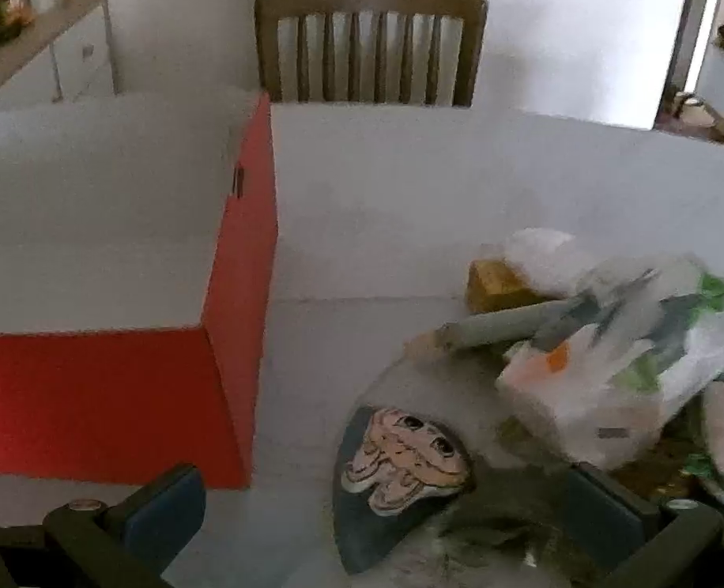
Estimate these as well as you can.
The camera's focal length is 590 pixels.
<question>Estimate how far from the lens pixel [167, 81] is. In cm, please.</question>
<answer>Its depth is about 118.0 centimeters.</answer>
<question>Estimate how far from the lens pixel [681, 231] is. In cm, please.</question>
<answer>Its depth is about 44.4 centimeters.</answer>
<question>Estimate how far from the lens pixel [452, 277] is. In cm, please.</question>
<answer>Its depth is about 38.7 centimeters.</answer>
<question>Estimate how far from the lens pixel [248, 533] is. In cm, please.</question>
<answer>Its depth is about 24.7 centimeters.</answer>
<question>Estimate how far from the lens pixel [363, 36] is. In cm, please.</question>
<answer>Its depth is about 111.4 centimeters.</answer>
<question>Estimate how far from the lens pixel [212, 86] is. In cm, please.</question>
<answer>Its depth is about 120.3 centimeters.</answer>
<question>Is the gap between the camera and pixel [239, 167] smaller than 13 centimeters? Write 1 for yes and 0 for no.</question>
<answer>0</answer>
